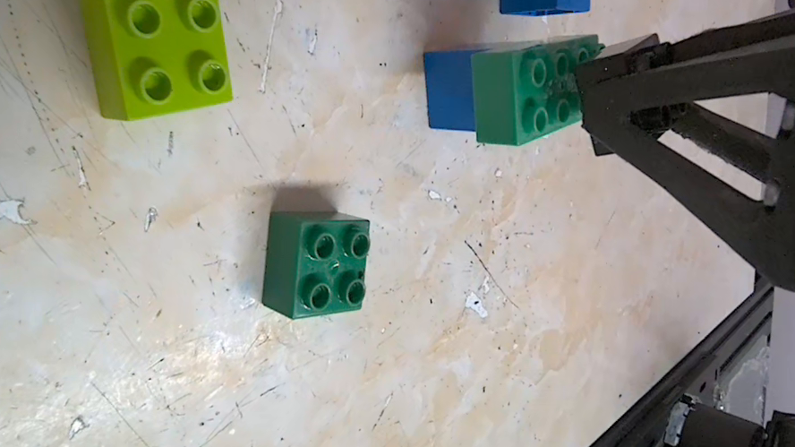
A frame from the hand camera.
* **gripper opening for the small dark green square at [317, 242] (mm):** 35
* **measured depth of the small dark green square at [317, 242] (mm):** 199
